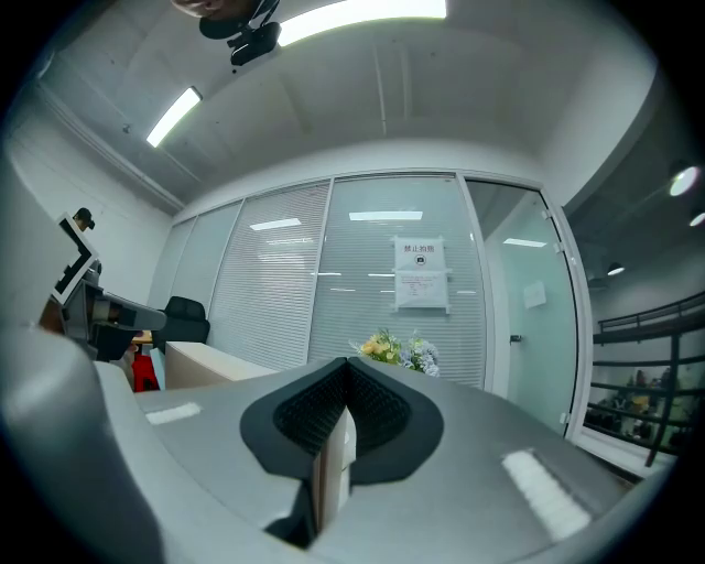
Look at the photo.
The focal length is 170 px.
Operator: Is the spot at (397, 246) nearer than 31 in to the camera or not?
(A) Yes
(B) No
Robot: (B) No
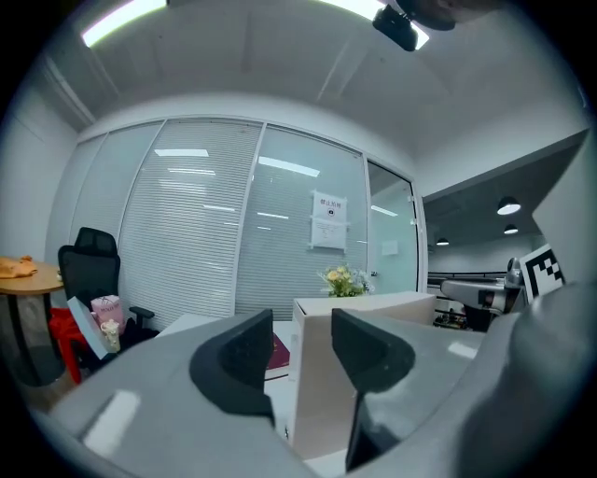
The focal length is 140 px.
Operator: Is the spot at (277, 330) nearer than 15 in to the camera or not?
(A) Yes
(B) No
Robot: (B) No
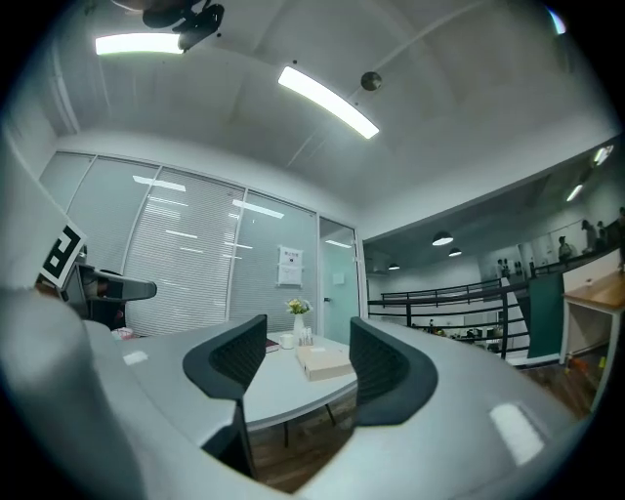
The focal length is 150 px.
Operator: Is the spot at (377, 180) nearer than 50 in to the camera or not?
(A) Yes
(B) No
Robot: (B) No
